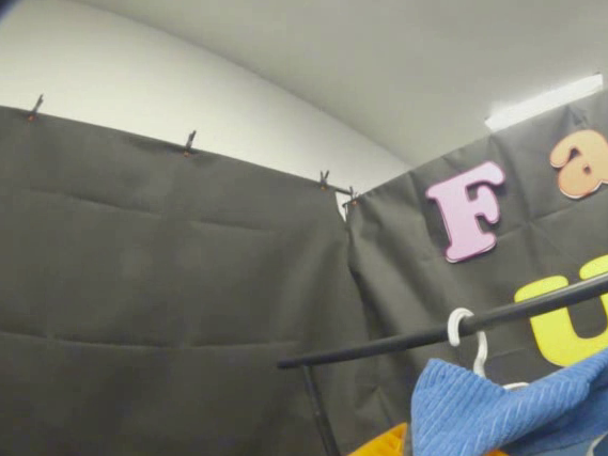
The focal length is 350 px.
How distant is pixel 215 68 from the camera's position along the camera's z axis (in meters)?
2.02

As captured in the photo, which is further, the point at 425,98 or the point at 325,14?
the point at 425,98

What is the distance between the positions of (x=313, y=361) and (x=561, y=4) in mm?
2517

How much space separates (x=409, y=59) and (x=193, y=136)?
5.716 feet

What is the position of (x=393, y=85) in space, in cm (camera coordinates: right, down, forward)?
(60.9, -125.2, 236.6)

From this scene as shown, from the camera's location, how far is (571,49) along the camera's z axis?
1.56 metres

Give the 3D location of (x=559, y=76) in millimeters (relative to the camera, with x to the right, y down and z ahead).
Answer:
(1812, -1404, 1833)

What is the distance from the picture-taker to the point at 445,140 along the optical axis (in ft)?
9.38

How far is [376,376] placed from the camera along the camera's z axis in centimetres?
98.9

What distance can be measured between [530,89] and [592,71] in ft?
1.85

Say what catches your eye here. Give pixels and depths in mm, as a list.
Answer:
- black rail (596,284): 176 mm

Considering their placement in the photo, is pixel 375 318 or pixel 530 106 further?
pixel 530 106

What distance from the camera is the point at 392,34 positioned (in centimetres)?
190.9

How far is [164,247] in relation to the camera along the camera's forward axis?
35.60 inches

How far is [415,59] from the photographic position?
208.8cm

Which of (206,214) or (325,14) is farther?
(325,14)

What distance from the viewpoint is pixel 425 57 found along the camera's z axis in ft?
6.72

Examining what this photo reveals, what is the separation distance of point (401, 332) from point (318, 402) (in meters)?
0.66
